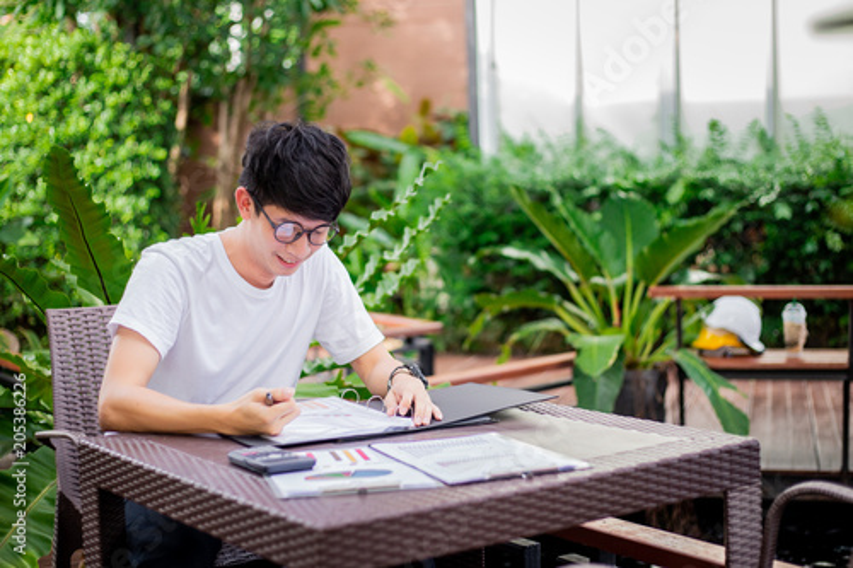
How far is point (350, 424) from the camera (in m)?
1.65
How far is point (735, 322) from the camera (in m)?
4.55
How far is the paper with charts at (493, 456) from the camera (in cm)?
139.1
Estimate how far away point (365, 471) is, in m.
1.29
